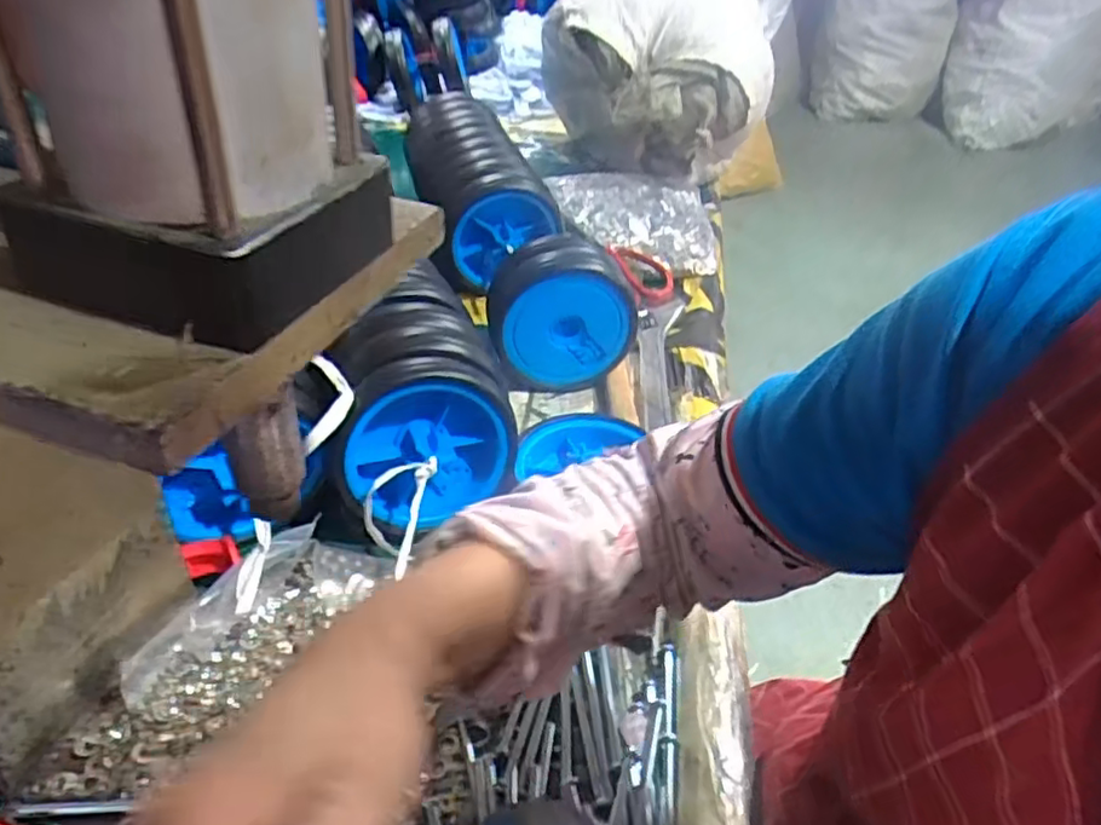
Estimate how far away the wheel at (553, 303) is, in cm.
69.5
